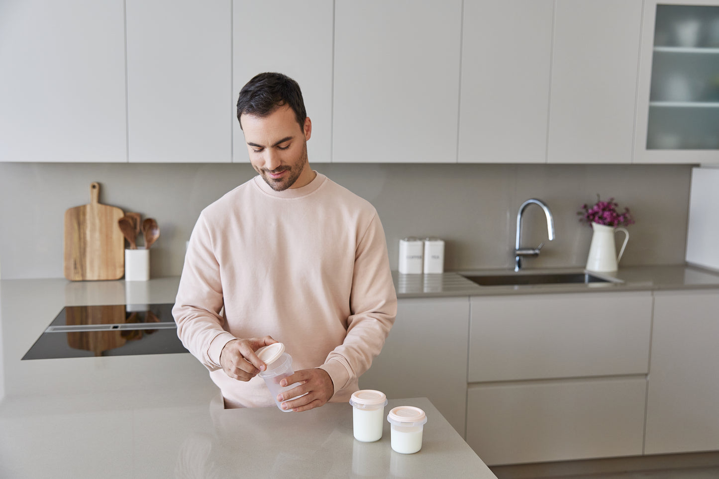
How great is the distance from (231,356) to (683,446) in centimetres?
257

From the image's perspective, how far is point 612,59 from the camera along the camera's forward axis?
9.62 ft

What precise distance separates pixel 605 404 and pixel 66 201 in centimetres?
265

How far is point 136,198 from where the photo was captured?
10.0 feet

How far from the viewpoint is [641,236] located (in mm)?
3473

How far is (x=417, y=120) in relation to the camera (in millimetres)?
2838

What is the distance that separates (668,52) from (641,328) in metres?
1.31

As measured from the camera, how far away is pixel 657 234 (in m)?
3.48

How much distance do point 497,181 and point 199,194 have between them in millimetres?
1493

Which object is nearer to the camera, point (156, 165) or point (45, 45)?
point (45, 45)

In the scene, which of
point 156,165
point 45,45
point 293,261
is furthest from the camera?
point 156,165

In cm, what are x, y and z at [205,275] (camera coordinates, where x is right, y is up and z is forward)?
(-37, -9, 155)

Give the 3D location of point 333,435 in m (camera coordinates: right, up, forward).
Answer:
(-0.05, -0.40, 1.30)

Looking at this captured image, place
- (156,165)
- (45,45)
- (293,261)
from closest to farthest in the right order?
(293,261)
(45,45)
(156,165)

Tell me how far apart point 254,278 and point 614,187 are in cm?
248

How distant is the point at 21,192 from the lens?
297 cm

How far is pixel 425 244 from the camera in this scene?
314 centimetres

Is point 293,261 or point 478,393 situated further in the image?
point 478,393

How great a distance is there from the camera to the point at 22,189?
2.97 meters

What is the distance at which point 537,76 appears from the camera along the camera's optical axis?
9.49 feet

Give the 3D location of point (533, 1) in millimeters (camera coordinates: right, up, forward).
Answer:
(770, 1051, 2842)

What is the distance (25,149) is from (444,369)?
6.45ft
